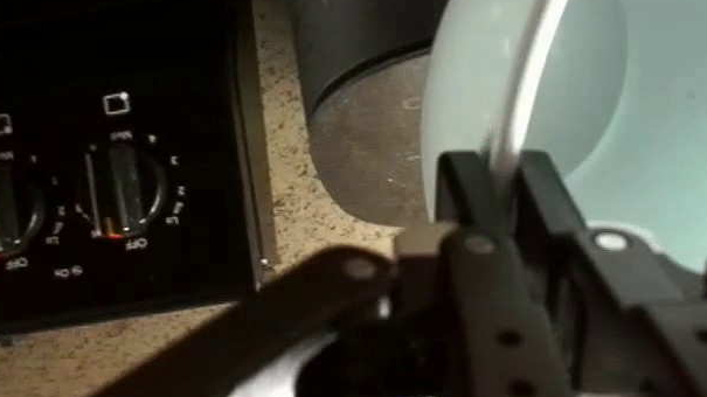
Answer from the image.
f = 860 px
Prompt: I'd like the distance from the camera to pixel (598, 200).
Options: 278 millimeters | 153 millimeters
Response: 278 millimeters

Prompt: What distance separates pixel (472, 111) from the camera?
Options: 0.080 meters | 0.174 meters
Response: 0.174 meters

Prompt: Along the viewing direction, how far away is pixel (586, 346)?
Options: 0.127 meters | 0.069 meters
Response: 0.127 meters

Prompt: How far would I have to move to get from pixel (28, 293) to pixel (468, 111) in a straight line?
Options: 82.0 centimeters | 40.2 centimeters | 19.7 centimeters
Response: 40.2 centimeters

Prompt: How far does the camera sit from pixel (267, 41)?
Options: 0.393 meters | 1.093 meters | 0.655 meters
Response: 0.655 meters

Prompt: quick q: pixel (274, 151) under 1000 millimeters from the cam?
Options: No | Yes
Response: Yes

